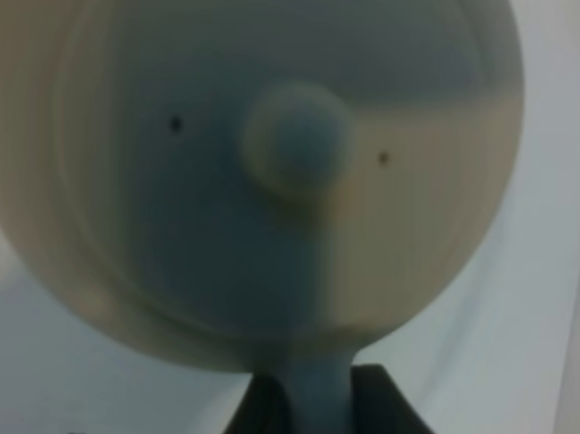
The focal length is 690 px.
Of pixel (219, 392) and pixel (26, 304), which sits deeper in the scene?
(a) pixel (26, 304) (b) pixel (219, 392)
(b) pixel (219, 392)

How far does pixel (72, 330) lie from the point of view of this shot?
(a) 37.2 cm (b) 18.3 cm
(b) 18.3 cm

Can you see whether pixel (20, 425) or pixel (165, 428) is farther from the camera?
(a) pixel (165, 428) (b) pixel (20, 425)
(a) pixel (165, 428)

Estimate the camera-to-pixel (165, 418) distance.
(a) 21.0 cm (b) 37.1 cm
(a) 21.0 cm

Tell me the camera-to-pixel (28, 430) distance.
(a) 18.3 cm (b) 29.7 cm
(a) 18.3 cm

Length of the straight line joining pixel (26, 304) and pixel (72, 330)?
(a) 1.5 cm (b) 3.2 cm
(a) 1.5 cm

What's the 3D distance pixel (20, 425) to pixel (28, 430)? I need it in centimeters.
0.3 cm.

